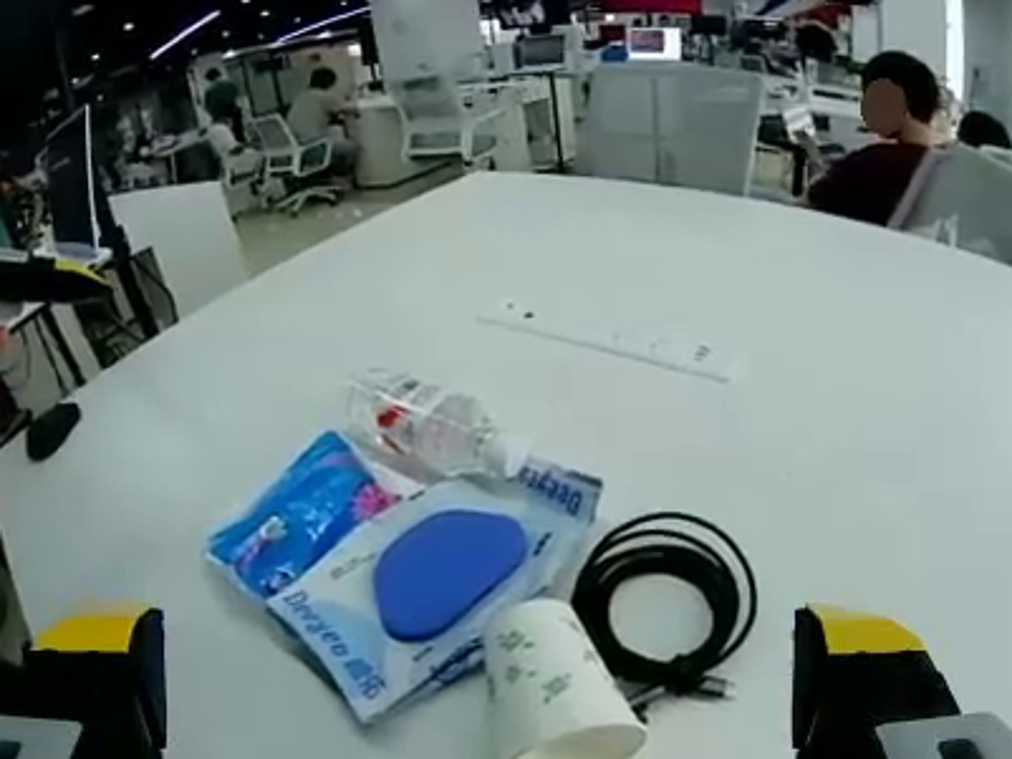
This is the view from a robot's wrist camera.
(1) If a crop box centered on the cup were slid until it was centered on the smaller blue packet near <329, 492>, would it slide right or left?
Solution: Left
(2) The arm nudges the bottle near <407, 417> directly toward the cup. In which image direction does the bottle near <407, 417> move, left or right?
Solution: Right
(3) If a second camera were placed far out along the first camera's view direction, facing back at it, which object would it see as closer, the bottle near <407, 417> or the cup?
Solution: The bottle
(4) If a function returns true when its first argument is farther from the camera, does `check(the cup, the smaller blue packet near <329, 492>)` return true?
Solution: No
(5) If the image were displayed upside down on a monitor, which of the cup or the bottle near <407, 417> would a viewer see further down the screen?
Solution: The bottle
